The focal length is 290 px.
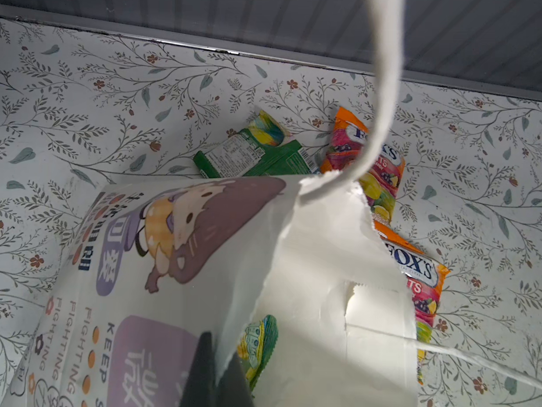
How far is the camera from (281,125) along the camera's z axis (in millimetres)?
446

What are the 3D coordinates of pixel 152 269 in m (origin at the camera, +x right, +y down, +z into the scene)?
(-0.052, 0.027, 0.123)

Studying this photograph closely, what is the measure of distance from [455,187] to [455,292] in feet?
0.526

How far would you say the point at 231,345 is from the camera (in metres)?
0.083

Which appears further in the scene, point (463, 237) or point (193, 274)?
point (463, 237)

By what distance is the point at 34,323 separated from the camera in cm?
29.9

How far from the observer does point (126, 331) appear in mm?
119

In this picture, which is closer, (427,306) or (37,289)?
(37,289)

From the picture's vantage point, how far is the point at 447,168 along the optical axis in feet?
1.841

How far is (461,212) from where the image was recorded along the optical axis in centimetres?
54.2

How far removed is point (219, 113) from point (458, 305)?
434mm

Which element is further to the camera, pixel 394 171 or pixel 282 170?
pixel 394 171

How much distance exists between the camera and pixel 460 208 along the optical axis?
54.4cm

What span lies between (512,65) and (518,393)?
0.530 m

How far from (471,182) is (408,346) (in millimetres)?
428

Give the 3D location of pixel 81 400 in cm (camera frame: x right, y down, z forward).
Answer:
(-8.5, 8.3, 12.5)

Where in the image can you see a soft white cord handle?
[388, 53]

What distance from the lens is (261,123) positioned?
44.2 centimetres
